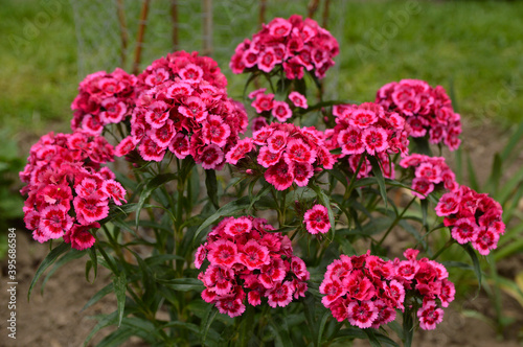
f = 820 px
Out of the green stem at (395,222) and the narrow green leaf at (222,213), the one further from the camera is the green stem.
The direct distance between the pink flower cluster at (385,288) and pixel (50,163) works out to 288 mm.
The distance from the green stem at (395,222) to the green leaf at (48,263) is 316 mm.
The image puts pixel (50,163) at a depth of 671 mm.
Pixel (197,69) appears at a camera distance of 693 mm.
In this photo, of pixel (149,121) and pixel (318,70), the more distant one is pixel (318,70).
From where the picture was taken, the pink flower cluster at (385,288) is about 601 mm away.
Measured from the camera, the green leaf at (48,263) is 640 mm away.
